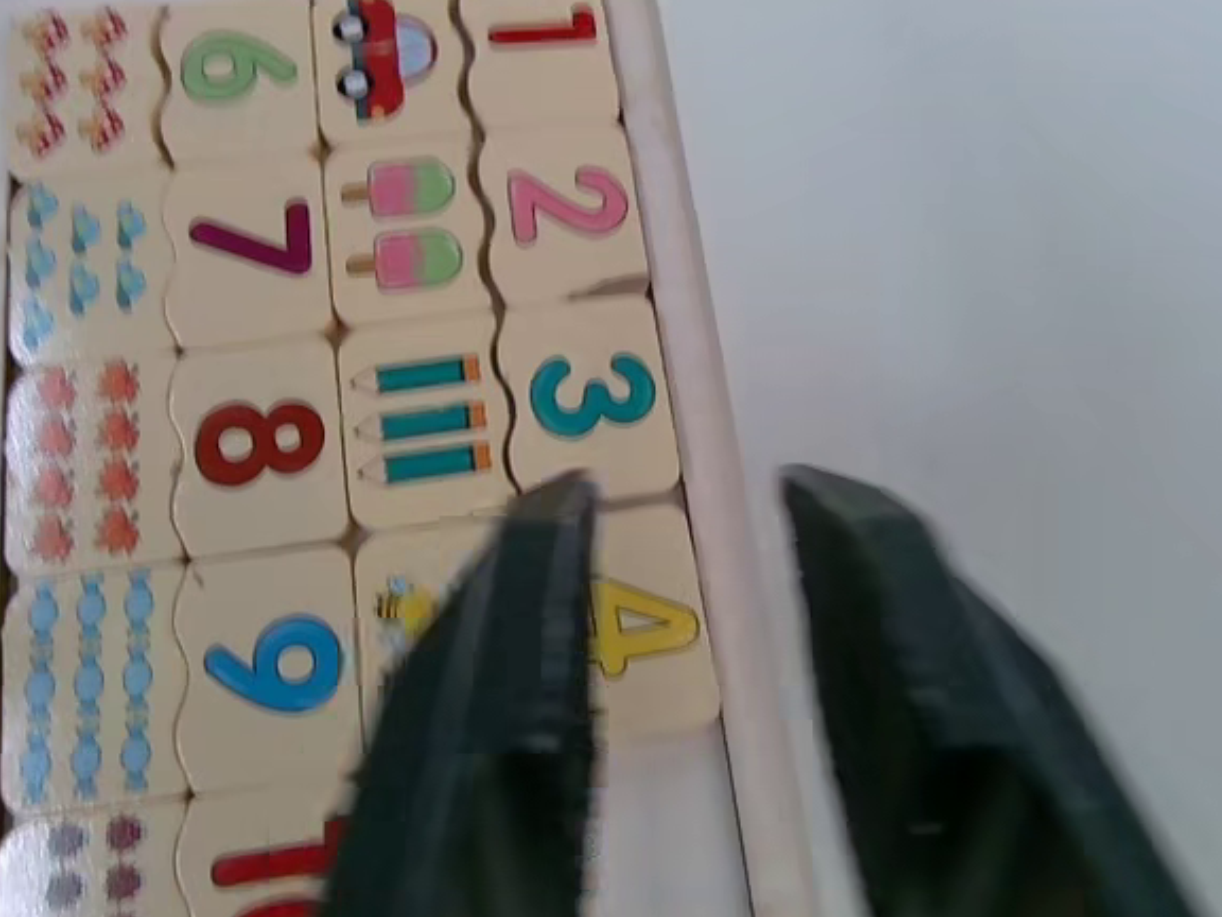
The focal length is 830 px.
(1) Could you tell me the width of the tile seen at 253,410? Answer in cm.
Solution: 2.6 cm
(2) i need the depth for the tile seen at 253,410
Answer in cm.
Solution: 13.7 cm
